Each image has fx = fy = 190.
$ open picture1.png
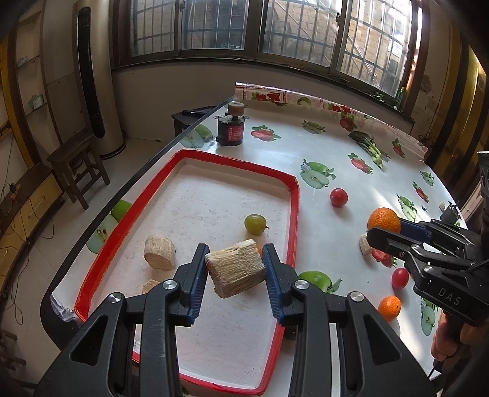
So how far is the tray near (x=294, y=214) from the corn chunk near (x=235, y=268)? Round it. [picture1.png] ~17 cm
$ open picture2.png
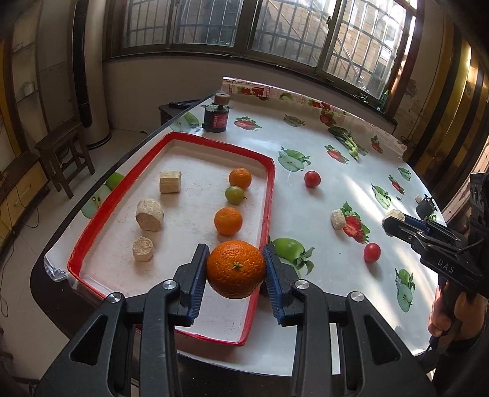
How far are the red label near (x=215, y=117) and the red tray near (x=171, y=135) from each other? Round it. ~12 cm
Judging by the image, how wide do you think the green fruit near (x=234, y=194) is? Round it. ~3 cm
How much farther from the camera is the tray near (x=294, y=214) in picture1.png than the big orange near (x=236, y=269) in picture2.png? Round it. 15 cm
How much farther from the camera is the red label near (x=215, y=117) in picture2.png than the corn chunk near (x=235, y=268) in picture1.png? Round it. 30 cm
